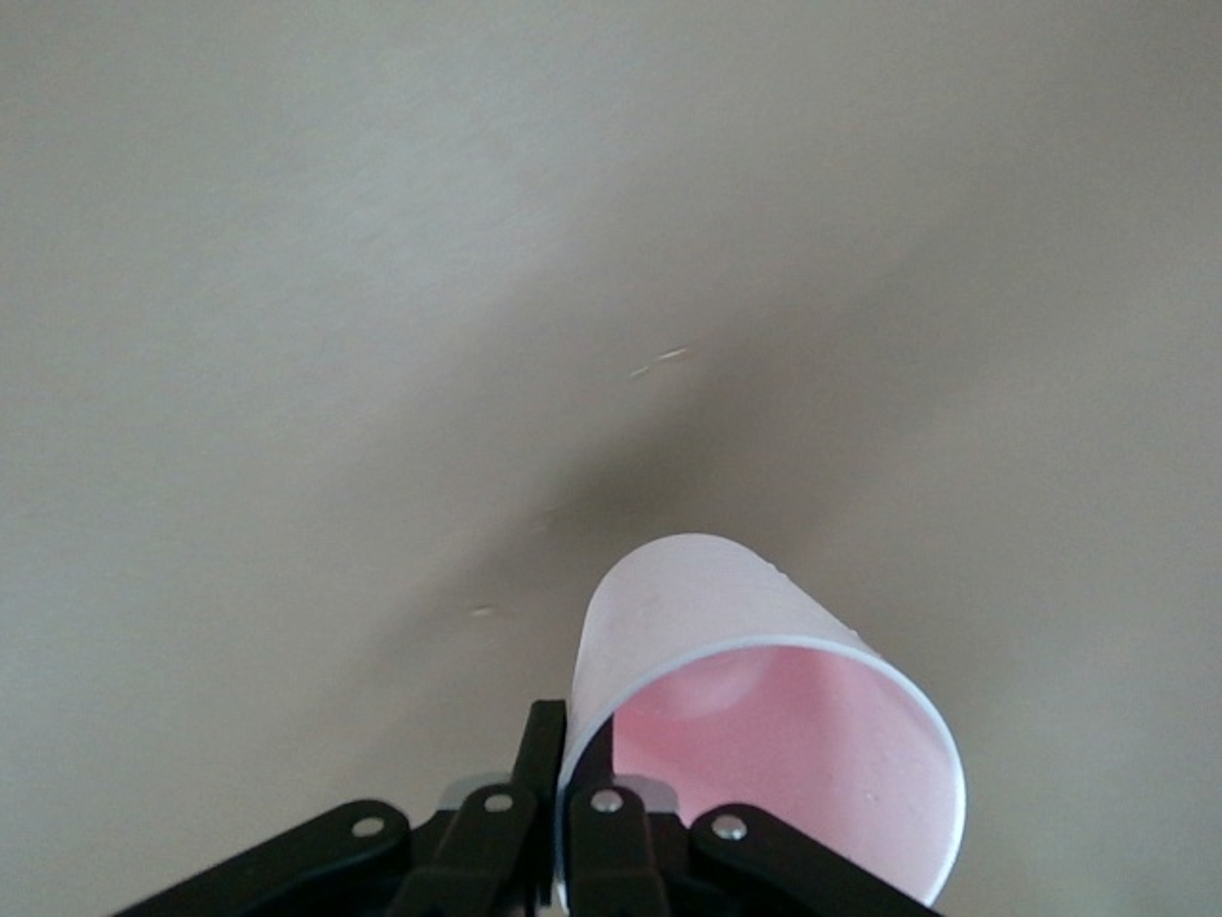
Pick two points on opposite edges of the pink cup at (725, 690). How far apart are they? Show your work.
Real size ≈ 8.1 cm
Edge pixels: (581, 646), (959, 762)
Size in the image = √((959 - 581)² + (762 - 646)²) = 395 px
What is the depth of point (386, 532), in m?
0.294
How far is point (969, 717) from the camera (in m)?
0.352
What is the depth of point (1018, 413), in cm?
31.5
